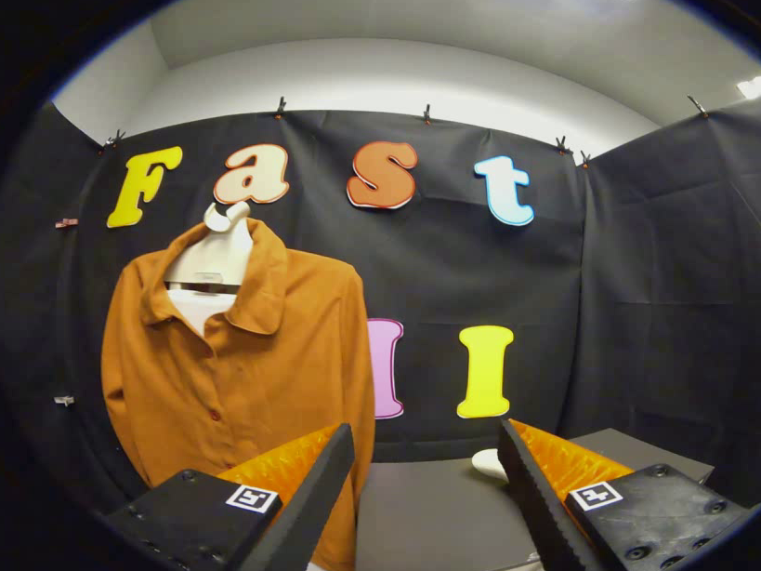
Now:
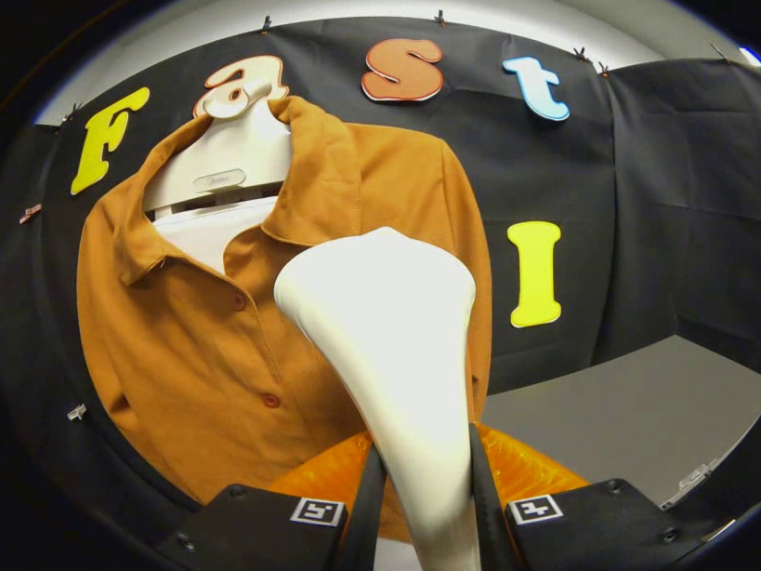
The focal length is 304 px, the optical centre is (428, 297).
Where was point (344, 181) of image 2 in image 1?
[274, 294]
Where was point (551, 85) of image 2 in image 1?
[520, 186]
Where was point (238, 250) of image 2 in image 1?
[212, 323]
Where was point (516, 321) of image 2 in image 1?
[462, 412]
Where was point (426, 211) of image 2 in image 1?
[323, 319]
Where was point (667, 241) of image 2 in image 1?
[627, 338]
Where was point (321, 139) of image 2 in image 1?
[266, 263]
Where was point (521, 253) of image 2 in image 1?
[471, 354]
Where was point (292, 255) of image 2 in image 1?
[239, 333]
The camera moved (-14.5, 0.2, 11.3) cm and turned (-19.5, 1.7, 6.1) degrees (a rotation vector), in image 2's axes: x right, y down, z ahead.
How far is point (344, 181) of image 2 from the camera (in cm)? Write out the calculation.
Match in image 1: (274, 294)
Lens distortion: too large to triangulate
Depth by eye ≈ 21.1 cm
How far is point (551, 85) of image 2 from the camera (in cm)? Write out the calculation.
Match in image 1: (520, 186)
Lens distortion: too large to triangulate
Depth by eye ≈ 67.3 cm
